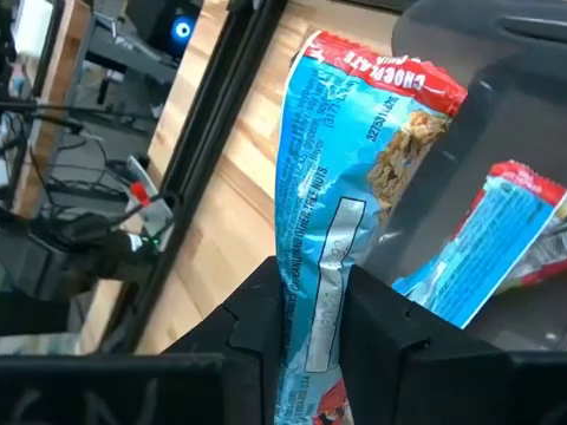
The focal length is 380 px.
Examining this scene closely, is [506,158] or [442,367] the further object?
[506,158]

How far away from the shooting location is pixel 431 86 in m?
0.08

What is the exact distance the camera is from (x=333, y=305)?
0.09 meters

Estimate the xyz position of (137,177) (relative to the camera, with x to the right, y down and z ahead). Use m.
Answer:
(-0.211, -0.050, 0.551)

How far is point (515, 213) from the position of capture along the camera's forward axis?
0.583ft

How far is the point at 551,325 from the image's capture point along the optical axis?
199mm

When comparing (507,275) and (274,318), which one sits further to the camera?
(507,275)

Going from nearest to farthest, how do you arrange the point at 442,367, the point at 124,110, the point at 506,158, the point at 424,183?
the point at 442,367 → the point at 506,158 → the point at 424,183 → the point at 124,110

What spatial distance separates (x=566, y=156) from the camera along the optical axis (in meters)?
0.20

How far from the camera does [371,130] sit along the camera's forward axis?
79 millimetres

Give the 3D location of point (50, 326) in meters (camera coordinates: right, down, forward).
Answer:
(-1.832, 0.895, 2.968)

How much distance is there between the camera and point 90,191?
1.49 m

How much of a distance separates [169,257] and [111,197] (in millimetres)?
1193

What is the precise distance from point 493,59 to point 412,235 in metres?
0.12

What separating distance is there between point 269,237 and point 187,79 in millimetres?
287

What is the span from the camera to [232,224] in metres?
0.41

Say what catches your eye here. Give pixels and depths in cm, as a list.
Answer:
- matching red-trimmed bar (509, 241): 17.7 cm

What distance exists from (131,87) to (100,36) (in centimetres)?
119.2
